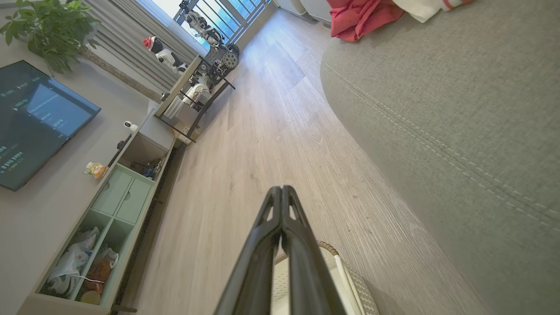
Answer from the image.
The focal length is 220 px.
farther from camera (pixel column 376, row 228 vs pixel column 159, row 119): Pixel column 159, row 119
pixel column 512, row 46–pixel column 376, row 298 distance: 483 mm
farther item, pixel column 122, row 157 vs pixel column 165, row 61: Pixel column 165, row 61
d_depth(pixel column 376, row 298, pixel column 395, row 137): 227 mm
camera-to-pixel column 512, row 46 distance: 152 mm
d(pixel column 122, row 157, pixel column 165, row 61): 1511 mm
